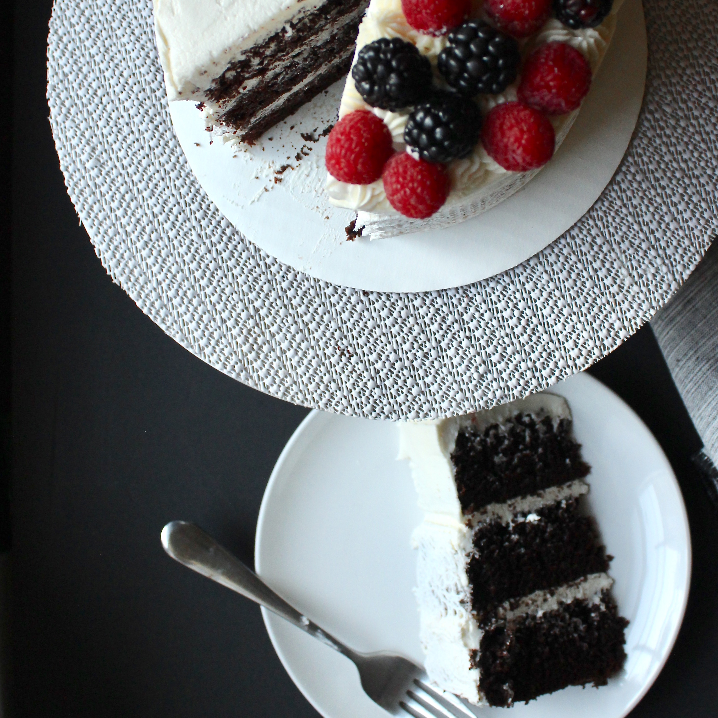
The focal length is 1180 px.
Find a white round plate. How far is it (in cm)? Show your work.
Pixel: (419, 255)
Endpoints: (226, 216), (624, 150)
Apparent span = sqrt((624 - 226)^2 + (216 - 150)^2) = 403 px
Physical span ≈ 16.7 cm
Distance from the camera = focal length * physical span / apparent span = 1180 * 16.7 / 403 = 48.9 cm
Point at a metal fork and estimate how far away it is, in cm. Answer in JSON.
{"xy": [372, 666], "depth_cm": 56.8}
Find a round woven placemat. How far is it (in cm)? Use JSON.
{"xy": [469, 318], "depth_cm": 49.0}
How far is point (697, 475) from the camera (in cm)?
58.5
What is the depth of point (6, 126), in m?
0.607
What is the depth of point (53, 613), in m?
0.599
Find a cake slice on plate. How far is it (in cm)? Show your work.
Pixel: (509, 556)
Endpoints: (487, 412), (533, 698)
Apparent span = sqrt((533 - 487)^2 + (698 - 412)^2) = 290 px
Physical span ≈ 14.0 cm
Distance from the camera = focal length * physical span / apparent span = 1180 * 14.0 / 290 = 57.0 cm
